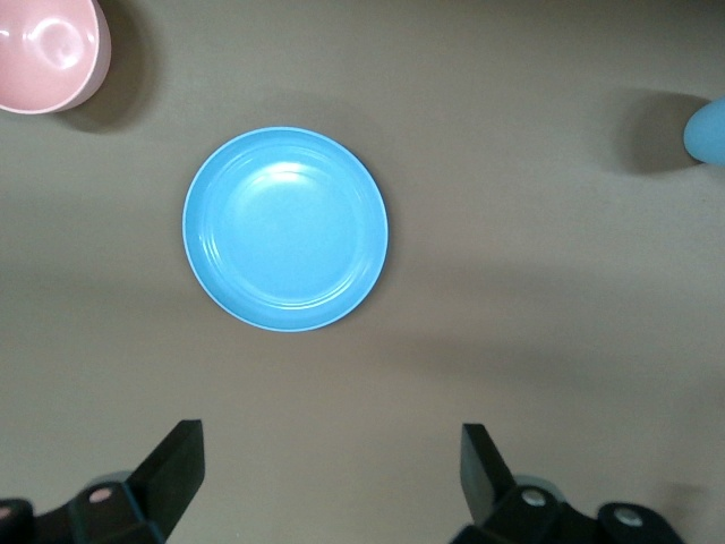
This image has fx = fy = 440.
1. need to line the fingers up with the blue plate at (x=286, y=221), which way, left or right?
left
2. How much do I need to move up or down, in my own frame, to center the gripper on the blue plate at (x=286, y=221)? Use millimetres. Digits only. Count up as positive.
79
3. How far ahead of the fingertips, in the direction they point, is the blue plate at (x=286, y=221)? Use millimetres. Digits only.
288
